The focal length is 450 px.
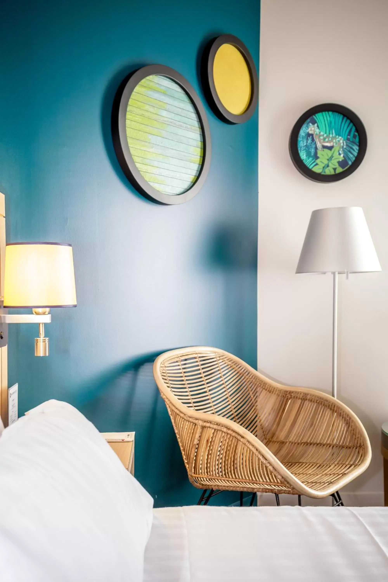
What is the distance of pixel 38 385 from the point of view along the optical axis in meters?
1.61

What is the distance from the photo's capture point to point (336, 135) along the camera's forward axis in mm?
2344

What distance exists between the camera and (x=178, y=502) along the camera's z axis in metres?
2.01

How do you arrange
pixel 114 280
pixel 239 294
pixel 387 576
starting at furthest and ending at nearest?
pixel 239 294 → pixel 114 280 → pixel 387 576

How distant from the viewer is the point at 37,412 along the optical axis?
967 mm

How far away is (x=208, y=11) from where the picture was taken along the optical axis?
212 cm

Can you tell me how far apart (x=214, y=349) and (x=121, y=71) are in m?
1.24

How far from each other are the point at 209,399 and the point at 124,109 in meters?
1.27

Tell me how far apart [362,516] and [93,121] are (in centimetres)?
158

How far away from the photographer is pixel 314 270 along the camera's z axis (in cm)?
192

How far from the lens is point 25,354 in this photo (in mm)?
1571

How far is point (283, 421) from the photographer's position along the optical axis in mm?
2031

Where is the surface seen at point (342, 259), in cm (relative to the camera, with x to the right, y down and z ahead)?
(62, -13, 188)

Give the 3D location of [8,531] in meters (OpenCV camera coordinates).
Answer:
(-0.23, 0.30, 0.56)

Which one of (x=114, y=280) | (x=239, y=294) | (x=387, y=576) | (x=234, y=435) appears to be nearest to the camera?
(x=387, y=576)

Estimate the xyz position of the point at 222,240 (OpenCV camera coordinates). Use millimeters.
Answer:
(139, -249, 2193)

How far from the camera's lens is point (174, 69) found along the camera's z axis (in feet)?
6.52

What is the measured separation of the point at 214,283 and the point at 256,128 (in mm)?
861

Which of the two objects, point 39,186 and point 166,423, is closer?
point 39,186

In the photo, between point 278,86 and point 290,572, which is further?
point 278,86

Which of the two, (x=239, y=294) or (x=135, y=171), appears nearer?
(x=135, y=171)

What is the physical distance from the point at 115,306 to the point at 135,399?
0.40m

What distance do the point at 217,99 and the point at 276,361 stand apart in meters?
1.34
